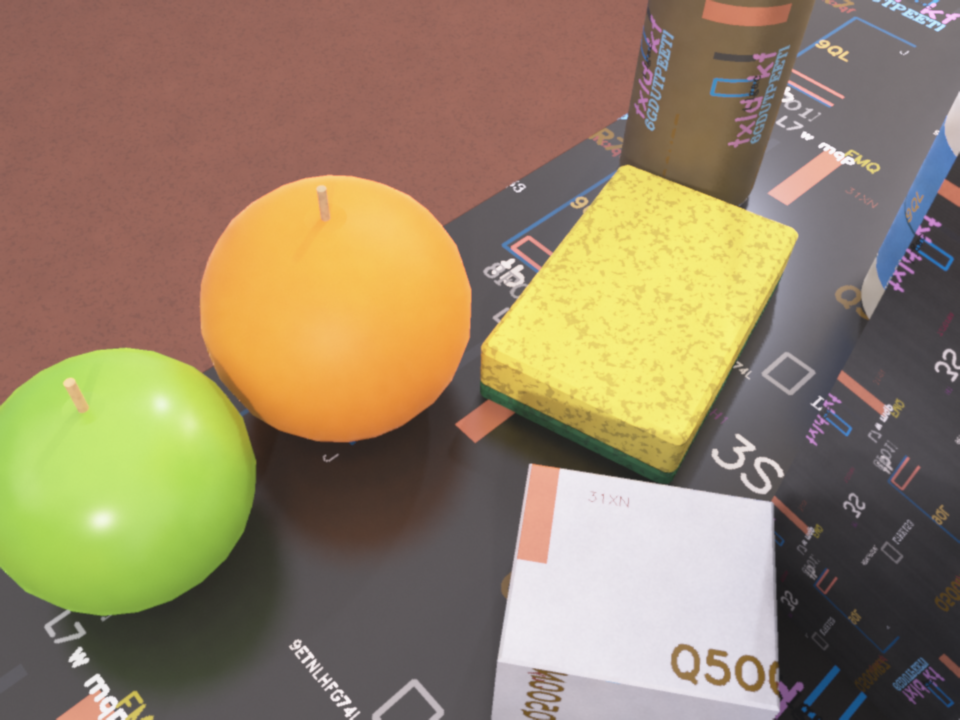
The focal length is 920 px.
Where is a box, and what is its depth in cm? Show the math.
Pixel: (638, 604)
Edge pixels: (509, 592), (775, 592)
Apparent size = 775 - 509 = 266 px
Physical size: about 6.2 cm
Depth = focal length * physical size / apparent size = 920 * 6.2 / 266 = 21.4 cm
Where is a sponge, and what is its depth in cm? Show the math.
Pixel: (637, 321)
Edge pixels: (546, 263), (734, 364)
Apparent size = sqrt((734 - 546)^2 + (364 - 263)^2) = 213 px
Physical size: about 6.8 cm
Depth = focal length * physical size / apparent size = 920 * 6.8 / 213 = 29.4 cm
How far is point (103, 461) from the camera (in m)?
0.210
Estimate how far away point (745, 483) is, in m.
0.282
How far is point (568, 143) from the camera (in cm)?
145.8
